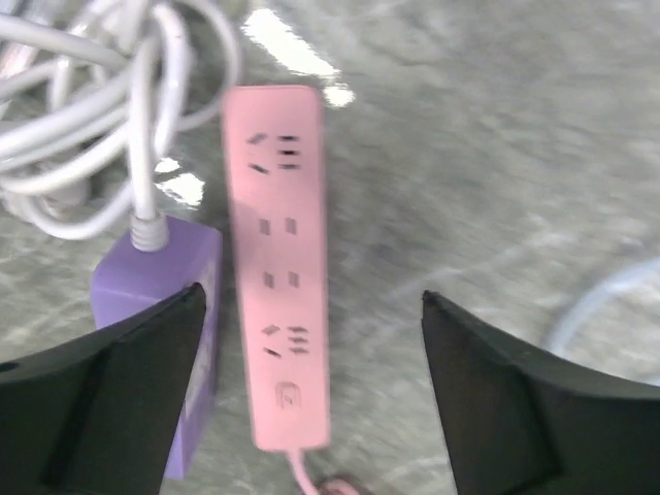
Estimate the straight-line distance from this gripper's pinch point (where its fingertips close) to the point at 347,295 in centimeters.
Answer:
10.2

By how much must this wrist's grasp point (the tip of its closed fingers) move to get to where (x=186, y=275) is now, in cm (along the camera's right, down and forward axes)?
(-4.7, -0.8, 0.1)

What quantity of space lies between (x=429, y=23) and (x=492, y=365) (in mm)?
181

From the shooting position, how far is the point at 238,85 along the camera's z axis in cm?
20.1

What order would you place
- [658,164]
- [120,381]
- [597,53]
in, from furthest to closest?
1. [658,164]
2. [597,53]
3. [120,381]

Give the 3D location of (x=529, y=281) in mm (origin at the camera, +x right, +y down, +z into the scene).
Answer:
(128, 20, 255)

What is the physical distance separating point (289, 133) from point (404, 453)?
0.807 feet

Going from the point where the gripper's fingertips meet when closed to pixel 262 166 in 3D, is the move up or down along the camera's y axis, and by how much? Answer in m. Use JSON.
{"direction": "up", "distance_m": 0.057}

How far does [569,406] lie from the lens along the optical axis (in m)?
0.06

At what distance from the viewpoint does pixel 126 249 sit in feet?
0.49

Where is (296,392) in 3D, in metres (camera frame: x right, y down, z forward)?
(-0.018, 0.081, 0.230)

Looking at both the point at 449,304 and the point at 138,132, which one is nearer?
the point at 449,304

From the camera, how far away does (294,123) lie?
185 mm

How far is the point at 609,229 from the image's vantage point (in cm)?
24.7

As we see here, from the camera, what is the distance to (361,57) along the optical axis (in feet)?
0.67

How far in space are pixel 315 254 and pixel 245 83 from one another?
0.09m

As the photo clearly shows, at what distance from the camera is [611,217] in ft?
0.80

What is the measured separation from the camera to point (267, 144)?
18.7cm

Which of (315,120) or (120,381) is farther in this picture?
(315,120)

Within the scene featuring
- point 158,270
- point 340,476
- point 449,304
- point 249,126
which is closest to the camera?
point 449,304

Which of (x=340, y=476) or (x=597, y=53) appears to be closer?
(x=597, y=53)

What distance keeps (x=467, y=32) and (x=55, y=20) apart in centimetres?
19.9

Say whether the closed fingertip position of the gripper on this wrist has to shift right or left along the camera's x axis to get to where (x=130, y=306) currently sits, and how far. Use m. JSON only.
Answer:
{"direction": "left", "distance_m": 0.065}

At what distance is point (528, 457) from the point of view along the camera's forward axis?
6.9cm

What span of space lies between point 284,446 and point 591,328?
0.713 feet

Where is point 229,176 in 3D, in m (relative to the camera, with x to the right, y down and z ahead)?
(-0.047, -0.035, 0.190)

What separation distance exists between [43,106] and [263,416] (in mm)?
202
